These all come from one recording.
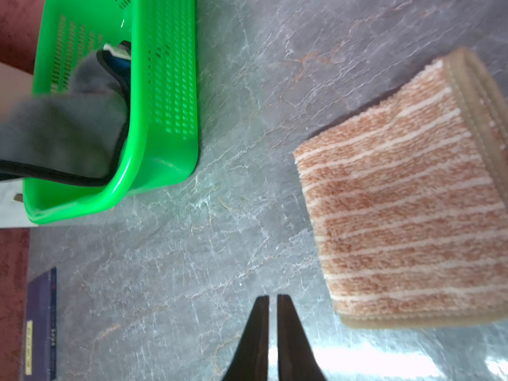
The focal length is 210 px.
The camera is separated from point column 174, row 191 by 296 mm.
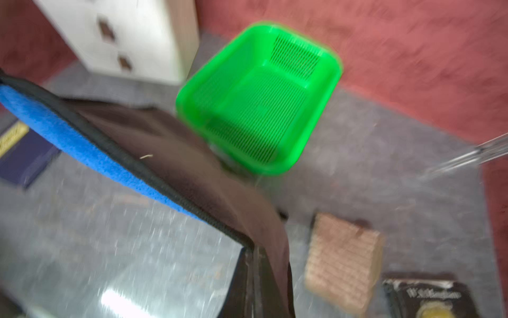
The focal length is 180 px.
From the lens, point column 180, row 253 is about 323 mm away.
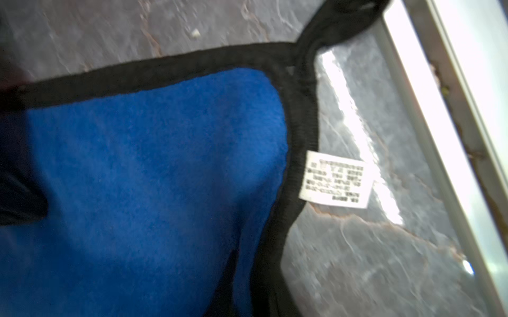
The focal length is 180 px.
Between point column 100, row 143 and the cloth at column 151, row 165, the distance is 35 mm.
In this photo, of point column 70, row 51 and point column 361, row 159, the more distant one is point column 70, row 51.
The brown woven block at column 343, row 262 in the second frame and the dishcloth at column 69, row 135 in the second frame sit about 398 mm from each other.
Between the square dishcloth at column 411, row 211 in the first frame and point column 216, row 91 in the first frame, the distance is 240 mm.
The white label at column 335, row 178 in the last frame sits 87 mm from the camera.
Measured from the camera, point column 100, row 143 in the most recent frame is 106 mm away.
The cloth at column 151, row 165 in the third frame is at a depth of 102 mm.
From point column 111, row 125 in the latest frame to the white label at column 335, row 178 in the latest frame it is 128 mm.
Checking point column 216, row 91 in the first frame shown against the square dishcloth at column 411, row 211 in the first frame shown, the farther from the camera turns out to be point column 216, row 91 in the first frame shown.
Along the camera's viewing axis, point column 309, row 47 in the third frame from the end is 206 mm out.
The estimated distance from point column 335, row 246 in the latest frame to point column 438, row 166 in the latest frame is 56 mm.
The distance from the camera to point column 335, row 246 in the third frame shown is 89 mm.
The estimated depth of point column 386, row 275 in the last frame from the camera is 85 mm.
